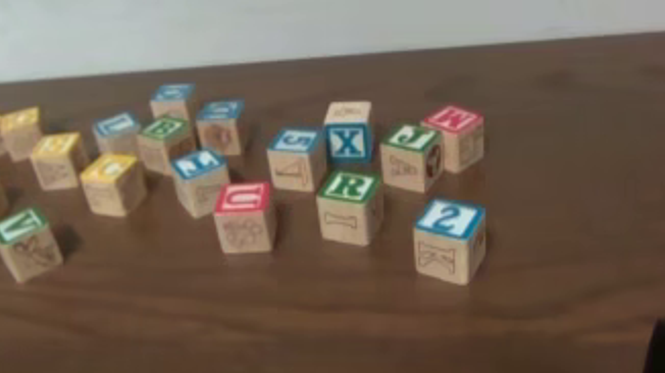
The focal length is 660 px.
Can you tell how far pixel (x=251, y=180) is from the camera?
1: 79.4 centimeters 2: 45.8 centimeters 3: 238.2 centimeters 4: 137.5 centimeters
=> 2
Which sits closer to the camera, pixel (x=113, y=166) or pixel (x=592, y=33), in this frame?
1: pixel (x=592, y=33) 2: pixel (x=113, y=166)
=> 2
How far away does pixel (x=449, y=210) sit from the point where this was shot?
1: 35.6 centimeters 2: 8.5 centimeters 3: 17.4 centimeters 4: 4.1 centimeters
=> 1
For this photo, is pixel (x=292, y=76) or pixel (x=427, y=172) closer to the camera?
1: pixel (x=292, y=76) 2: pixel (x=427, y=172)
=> 2
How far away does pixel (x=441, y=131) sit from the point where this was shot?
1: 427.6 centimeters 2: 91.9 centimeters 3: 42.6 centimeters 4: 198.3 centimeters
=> 3
